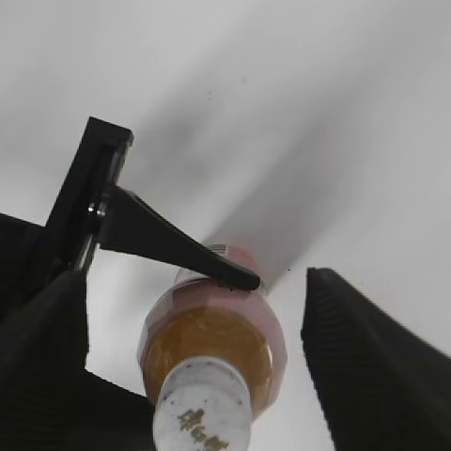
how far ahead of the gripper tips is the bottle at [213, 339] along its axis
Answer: Approx. 0.044 metres.
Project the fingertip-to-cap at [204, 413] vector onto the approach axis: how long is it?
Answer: Approx. 0.011 metres.
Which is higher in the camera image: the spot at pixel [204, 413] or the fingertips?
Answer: The fingertips.
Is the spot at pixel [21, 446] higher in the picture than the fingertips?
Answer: No.
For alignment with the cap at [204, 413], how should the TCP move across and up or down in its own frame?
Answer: Right by 0.002 metres and down by 0.051 metres.
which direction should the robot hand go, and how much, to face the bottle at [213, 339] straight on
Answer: Right by 0.007 metres and down by 0.049 metres.
